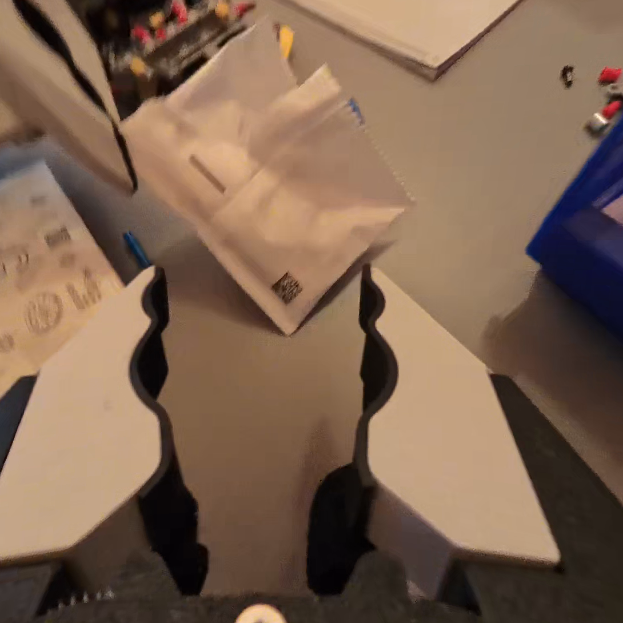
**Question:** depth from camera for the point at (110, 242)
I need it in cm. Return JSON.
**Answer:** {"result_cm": 22.3}

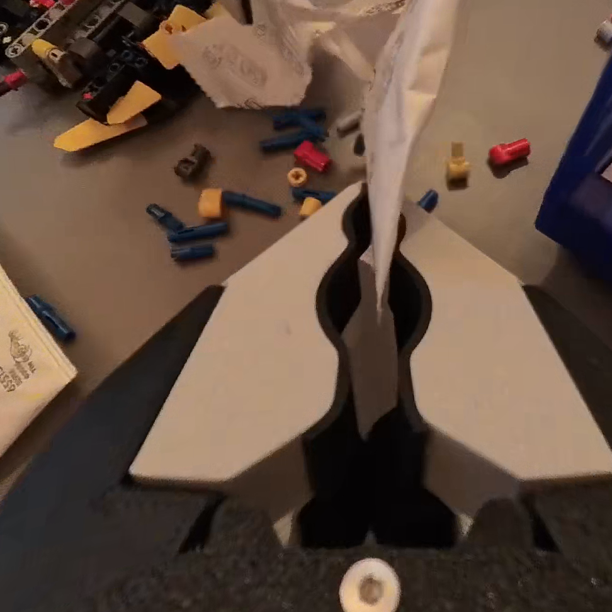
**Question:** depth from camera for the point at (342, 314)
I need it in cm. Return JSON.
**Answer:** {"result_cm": 10.7}

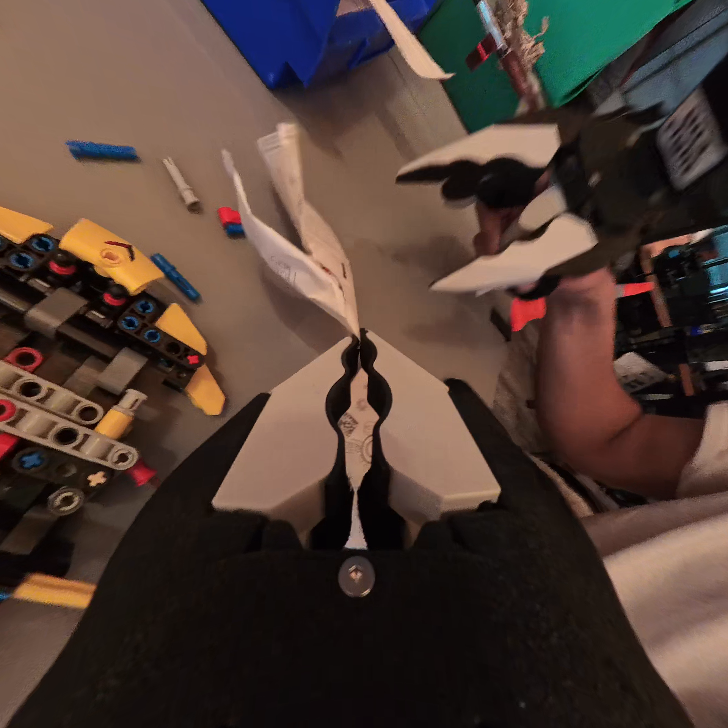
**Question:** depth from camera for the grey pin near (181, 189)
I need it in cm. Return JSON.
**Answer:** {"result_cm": 15.0}

